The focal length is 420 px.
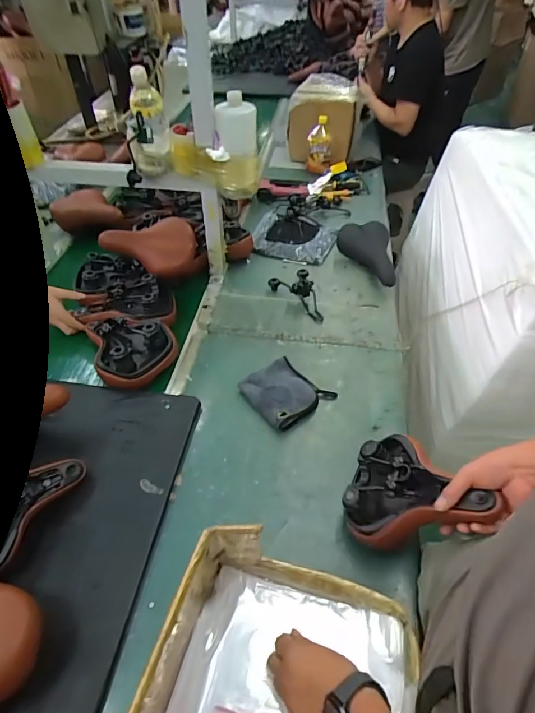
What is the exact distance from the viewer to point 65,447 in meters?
0.843

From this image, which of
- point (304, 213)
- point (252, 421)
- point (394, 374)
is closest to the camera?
point (252, 421)

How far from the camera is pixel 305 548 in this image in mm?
708

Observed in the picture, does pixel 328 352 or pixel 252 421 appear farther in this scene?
pixel 328 352

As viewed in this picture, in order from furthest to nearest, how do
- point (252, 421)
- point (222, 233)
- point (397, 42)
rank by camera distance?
point (397, 42), point (222, 233), point (252, 421)

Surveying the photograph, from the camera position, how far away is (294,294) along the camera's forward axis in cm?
115.5

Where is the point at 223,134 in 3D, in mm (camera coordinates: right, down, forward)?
(-108, -547, 1024)

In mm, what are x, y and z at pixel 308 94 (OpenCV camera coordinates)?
(162, -1028, 1631)

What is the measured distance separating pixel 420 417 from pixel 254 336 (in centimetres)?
59.8

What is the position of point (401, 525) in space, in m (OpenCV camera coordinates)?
(0.202, 0.255, 0.627)

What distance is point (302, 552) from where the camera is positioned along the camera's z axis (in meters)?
0.704

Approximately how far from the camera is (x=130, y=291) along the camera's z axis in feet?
3.608

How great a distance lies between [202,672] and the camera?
56.6 centimetres

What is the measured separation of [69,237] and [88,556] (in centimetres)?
109.3

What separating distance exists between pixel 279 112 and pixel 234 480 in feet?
7.773

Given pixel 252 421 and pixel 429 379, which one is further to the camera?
pixel 429 379

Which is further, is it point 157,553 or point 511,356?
point 511,356

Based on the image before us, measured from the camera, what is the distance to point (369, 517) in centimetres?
67.4

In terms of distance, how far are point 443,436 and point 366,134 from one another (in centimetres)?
155.1

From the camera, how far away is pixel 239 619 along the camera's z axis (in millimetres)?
602

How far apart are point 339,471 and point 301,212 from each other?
960mm

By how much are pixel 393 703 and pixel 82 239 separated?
58.65 inches

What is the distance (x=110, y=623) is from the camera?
0.633 m
